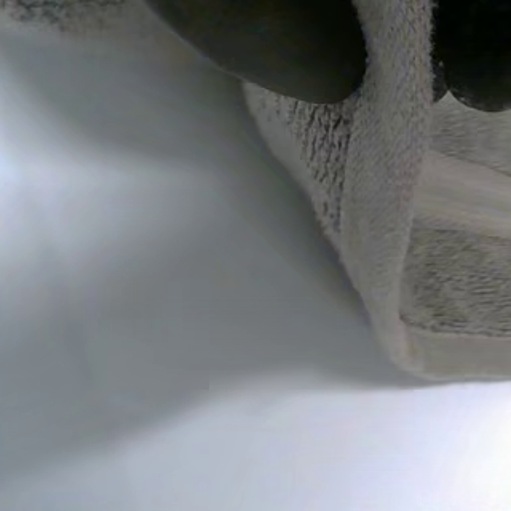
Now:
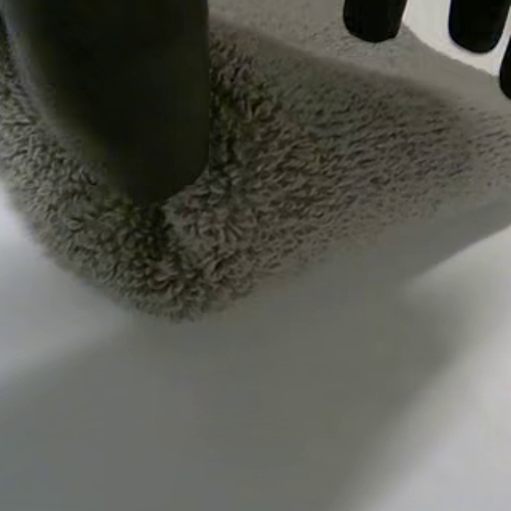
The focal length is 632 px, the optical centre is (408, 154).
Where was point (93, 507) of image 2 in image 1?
out of view
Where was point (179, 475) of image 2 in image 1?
out of view
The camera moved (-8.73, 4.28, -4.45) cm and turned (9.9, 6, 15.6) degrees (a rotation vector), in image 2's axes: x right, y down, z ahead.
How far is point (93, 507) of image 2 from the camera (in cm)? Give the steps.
In image 1: out of view, so can't triangulate
Depth by eye ≈ 11.0 cm
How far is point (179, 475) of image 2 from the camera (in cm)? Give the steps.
In image 1: out of view, so can't triangulate
Depth by eye ≈ 12.1 cm
